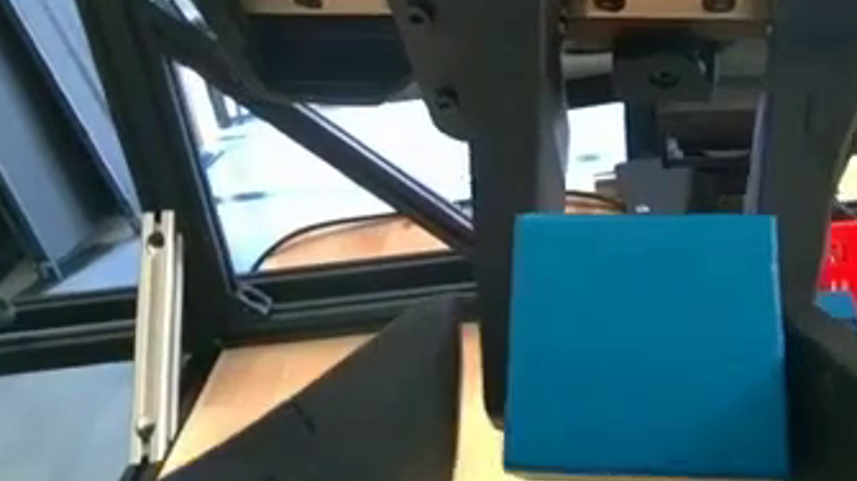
> Before the grasp: does the blue block @ <645, 354> fit within a 2 cm grip aperture? Return a boolean.
False
